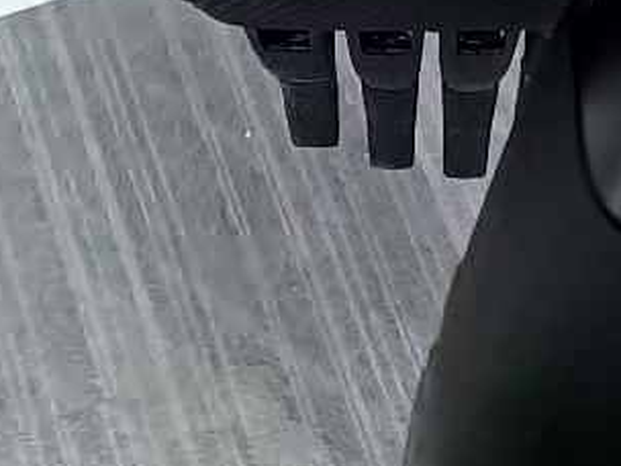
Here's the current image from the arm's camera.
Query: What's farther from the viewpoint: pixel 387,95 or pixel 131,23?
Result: pixel 131,23
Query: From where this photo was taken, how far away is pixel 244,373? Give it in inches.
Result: 24.3 inches
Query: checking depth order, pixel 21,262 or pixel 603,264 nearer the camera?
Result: pixel 603,264
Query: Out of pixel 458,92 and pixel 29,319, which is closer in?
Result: pixel 458,92
